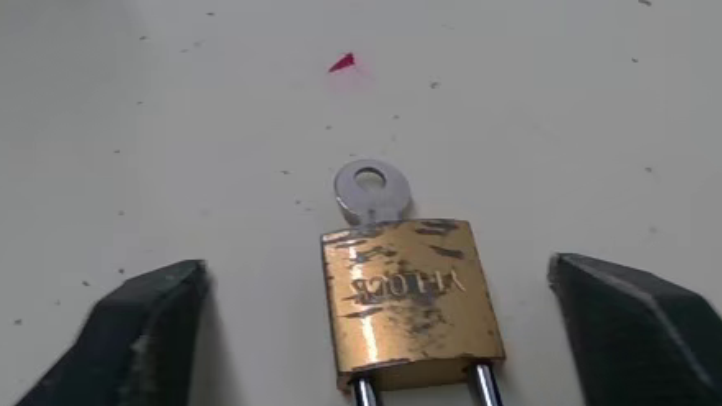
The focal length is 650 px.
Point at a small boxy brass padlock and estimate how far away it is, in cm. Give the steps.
Position in the image: (412, 314)
Edge pixels: (335, 345), (496, 325)
Apparent size = √((496 − 335)² + (345 − 325)²) = 162 px
True size ≈ 2.4 cm
Distance from the camera = focal length × true size ÷ apparent size = 650 × 2.4 ÷ 162 = 9.6 cm
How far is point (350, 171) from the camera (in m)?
0.120
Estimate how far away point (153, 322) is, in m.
0.075
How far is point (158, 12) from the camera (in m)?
0.148
